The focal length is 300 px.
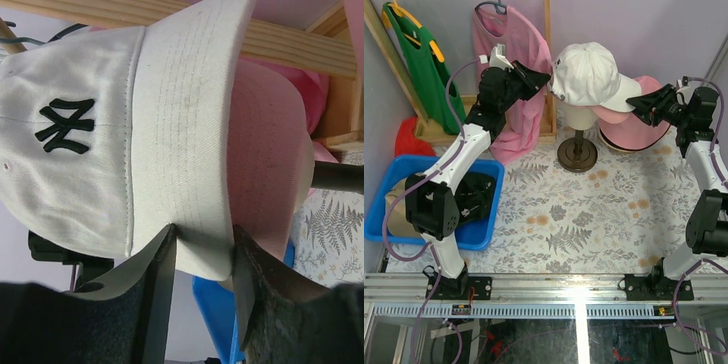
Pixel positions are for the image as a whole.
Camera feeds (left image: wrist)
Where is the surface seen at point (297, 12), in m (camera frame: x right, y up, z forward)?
(0.200, 0.295, 0.500)

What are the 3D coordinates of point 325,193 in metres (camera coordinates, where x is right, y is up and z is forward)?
(0.266, -0.020, 0.529)

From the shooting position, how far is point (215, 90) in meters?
0.11

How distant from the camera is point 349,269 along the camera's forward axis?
0.45 meters

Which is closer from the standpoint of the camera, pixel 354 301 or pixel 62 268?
pixel 354 301

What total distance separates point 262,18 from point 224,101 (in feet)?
1.67

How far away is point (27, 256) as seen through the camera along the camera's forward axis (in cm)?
89.0

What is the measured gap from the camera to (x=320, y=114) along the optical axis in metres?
0.54

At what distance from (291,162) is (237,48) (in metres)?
0.06

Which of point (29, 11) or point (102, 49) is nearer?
point (102, 49)

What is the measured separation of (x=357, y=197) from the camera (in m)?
0.45

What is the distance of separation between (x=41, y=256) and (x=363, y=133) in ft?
1.65

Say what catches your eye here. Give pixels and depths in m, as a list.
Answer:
- pink cap (268, 152): 0.145 m

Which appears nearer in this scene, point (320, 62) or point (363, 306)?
point (363, 306)

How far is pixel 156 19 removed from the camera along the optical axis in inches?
14.12

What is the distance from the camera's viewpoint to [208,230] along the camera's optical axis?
127 millimetres

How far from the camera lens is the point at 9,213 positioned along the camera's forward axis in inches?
34.43

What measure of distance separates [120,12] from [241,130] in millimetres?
285
